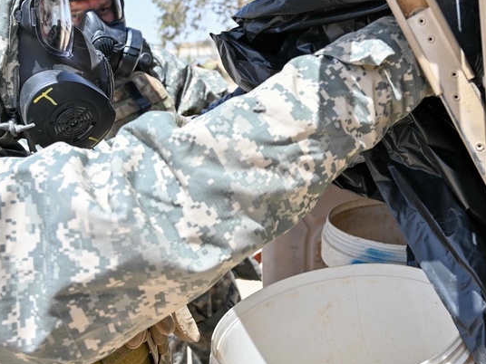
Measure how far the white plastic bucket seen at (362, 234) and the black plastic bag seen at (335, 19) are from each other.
0.684 meters
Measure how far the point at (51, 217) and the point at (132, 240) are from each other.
0.123 meters
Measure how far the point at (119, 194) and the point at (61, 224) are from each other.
0.091 meters
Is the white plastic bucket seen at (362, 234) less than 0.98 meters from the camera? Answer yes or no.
No
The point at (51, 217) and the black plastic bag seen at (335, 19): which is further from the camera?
The black plastic bag seen at (335, 19)
